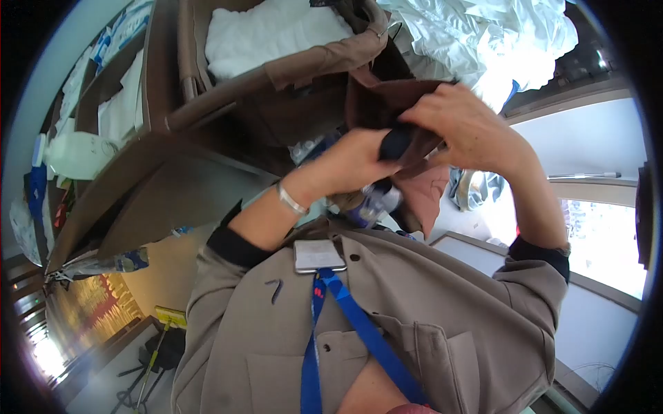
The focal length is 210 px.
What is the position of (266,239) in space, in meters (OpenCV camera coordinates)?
(-0.074, 0.029, 0.255)

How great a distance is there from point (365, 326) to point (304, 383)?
0.07m

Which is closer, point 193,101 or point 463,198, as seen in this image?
point 193,101

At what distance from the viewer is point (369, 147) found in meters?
0.23

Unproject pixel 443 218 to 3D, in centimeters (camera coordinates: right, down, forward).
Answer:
(80.3, 1.8, 131.9)

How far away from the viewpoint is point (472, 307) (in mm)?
156

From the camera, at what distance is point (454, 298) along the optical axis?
0.17 meters

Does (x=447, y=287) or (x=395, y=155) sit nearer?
(x=447, y=287)

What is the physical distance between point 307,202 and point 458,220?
1.45 meters

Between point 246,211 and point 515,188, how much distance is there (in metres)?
0.32

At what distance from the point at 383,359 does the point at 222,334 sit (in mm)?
140

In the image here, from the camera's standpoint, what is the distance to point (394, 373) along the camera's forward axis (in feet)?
0.40

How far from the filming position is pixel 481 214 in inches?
51.33

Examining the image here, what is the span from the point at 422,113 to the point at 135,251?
3.956 feet

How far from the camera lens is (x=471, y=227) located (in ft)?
4.34

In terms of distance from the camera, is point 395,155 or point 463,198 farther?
point 463,198

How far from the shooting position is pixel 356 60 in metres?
0.19

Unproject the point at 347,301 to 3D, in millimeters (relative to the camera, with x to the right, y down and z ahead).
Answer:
(18, 76, 179)

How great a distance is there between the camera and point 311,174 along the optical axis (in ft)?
0.79

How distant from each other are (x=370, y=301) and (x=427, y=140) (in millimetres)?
184

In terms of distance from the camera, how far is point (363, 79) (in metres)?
0.22
